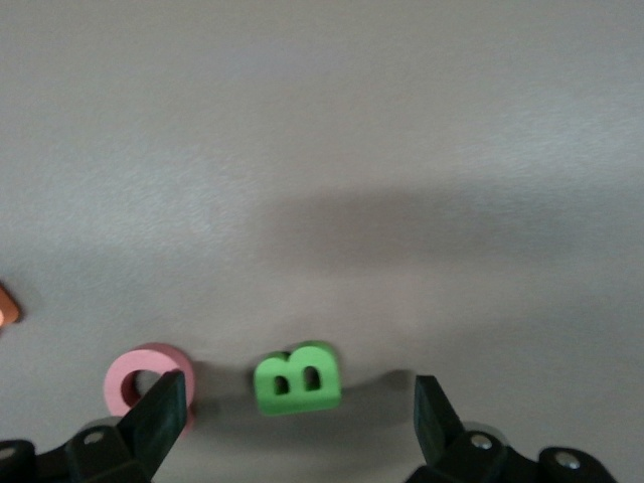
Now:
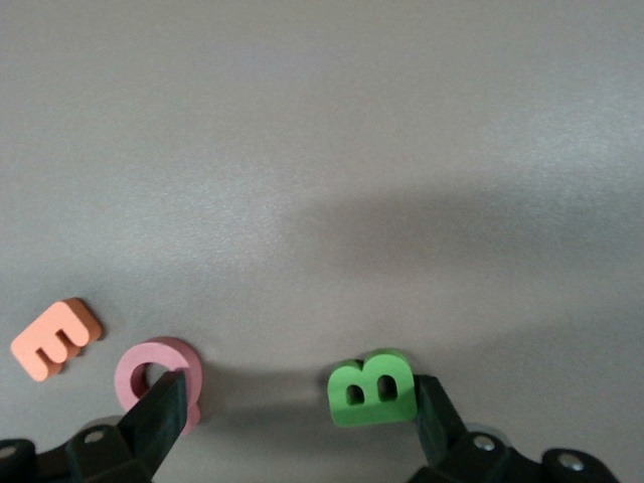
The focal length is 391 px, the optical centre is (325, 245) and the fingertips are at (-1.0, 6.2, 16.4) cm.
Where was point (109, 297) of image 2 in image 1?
[28, 278]
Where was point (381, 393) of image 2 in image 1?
[305, 383]
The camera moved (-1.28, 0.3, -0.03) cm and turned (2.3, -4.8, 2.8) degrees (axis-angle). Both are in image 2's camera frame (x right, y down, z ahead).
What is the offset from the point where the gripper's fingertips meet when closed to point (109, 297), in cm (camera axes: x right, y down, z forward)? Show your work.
In image 1: (28, 278)
Lens distortion: small
With the camera's turn undone = (28, 278) rotated by (-2.3, 4.8, -2.8) degrees = (78, 305)
Parallax in x = 78 - 109 = -31 px
Pixels from centre = 78 - 325 = -247 px
Depth = (focal length * move right - pixels from centre * move ahead) / parallax = (391 * (-1.28) - (-247) * (-0.03)) / (-31) = (-500.48 - 7.41) / (-31) = -507.89 / (-31) = 16.4 cm
Right of the camera = (x - centre x) * depth / focal length = (109 - 325) * 16.4 / 391 = -9.1 cm
Down from the camera = (y - centre y) * depth / focal length = (297 - 245) * 16.4 / 391 = 2.2 cm
From the fingertips = (right, down, depth) - fingertips = (-9.1, 2.2, 16.4) - (-1.0, 6.2, 16.4) = (-8.1, -4.0, 0.0) cm
Is that point where the fingertips would close? no
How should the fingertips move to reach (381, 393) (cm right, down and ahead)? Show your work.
In image 1: (305, 383)
Lens distortion: small
With the camera's turn undone = (305, 383) rotated by (-2.3, 4.8, -2.8) degrees = (345, 401)
Parallax in x = 345 - 381 = -36 px
Pixels from centre = 345 - 325 = 20 px
Depth = (focal length * move right - pixels from centre * move ahead) / parallax = (391 * (-1.28) - 20 * (-0.03)) / (-36) = (-500.48 - (-0.6)) / (-36) = -499.88 / (-36) = 13.9 cm
Right of the camera = (x - centre x) * depth / focal length = (381 - 325) * 13.9 / 391 = 2.0 cm
Down from the camera = (y - centre y) * depth / focal length = (393 - 245) * 13.9 / 391 = 5.3 cm
From the fingertips = (right, down, depth) - fingertips = (2.0, 5.3, 13.9) - (-1.0, 6.2, 16.4) = (3.0, -0.9, -2.5) cm
Is that point where the fingertips would close? maybe
